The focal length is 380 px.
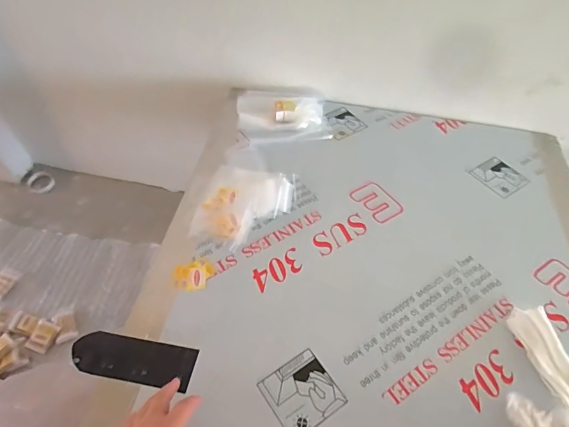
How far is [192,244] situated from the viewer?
66.0 centimetres

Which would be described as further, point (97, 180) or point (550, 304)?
point (97, 180)

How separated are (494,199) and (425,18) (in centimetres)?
41.5

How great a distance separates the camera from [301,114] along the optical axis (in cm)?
85.1

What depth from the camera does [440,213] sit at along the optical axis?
731 mm

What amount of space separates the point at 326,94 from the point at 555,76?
1.621ft

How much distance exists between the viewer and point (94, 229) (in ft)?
3.98

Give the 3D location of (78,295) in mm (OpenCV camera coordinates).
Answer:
(-581, 230, 1069)

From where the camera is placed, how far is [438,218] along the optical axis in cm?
72.2

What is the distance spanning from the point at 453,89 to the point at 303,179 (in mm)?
424

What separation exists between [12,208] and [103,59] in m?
0.55

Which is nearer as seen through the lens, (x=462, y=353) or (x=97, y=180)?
(x=462, y=353)

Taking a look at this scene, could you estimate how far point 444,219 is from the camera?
0.72 metres

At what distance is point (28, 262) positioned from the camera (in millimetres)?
1102

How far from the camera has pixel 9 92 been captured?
121.0 centimetres

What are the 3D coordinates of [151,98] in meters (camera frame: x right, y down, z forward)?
(-0.441, -0.381, 1.259)

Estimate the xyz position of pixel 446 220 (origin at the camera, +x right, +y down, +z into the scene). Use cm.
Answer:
(30.9, 1.3, 72.0)

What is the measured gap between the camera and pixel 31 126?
128.3 centimetres

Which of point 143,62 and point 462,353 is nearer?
point 462,353

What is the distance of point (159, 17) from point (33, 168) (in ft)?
2.28

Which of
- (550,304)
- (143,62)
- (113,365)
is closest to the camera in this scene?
(113,365)

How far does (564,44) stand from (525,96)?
0.12 m

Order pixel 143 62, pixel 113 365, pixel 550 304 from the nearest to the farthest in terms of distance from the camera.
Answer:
pixel 113 365 → pixel 550 304 → pixel 143 62
